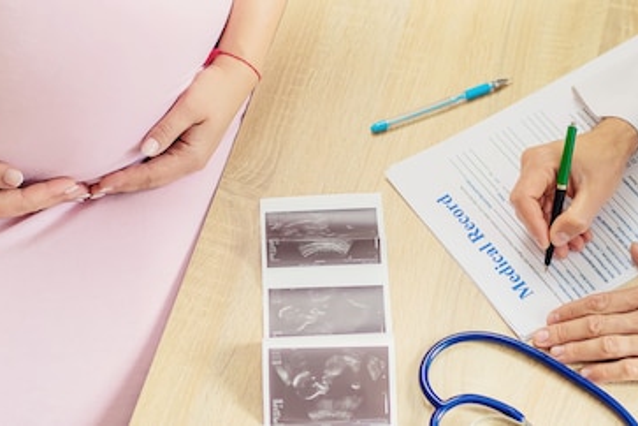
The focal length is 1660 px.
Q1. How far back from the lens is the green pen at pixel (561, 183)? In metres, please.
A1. 1.529 metres

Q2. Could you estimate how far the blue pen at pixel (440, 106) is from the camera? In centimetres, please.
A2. 161.0 centimetres

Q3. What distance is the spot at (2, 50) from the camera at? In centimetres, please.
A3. 148.4 centimetres

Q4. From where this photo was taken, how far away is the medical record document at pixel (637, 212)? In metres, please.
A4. 1.565 metres

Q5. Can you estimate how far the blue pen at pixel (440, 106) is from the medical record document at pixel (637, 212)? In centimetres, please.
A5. 21.4 centimetres

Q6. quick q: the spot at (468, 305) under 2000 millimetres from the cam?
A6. yep

